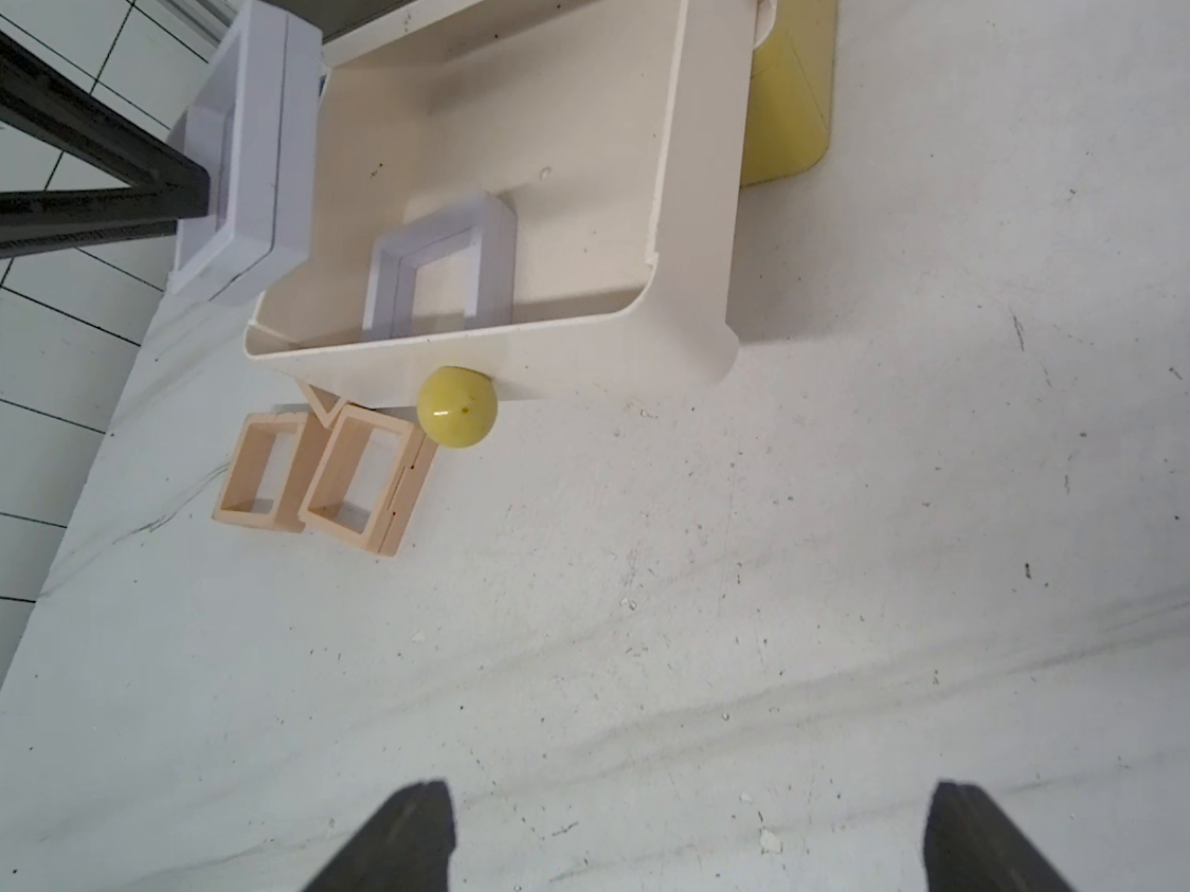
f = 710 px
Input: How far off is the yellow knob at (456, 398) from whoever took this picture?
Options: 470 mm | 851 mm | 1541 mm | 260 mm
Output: 260 mm
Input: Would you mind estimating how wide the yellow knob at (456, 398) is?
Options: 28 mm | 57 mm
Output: 28 mm
